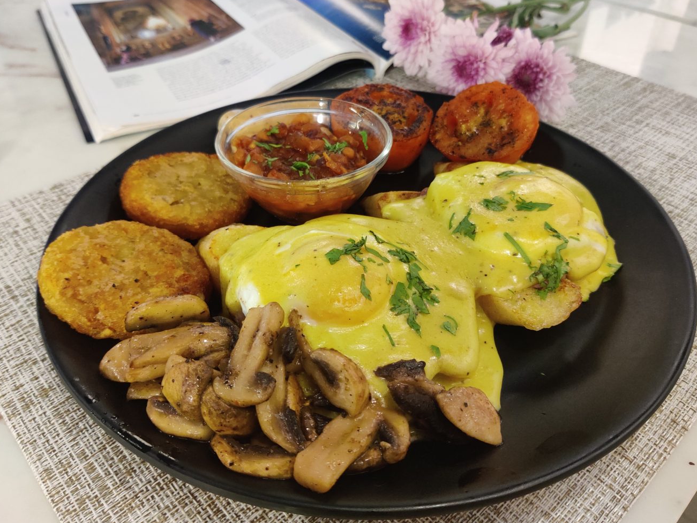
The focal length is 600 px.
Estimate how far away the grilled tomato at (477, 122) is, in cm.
32.7
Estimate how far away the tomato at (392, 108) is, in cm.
32.5
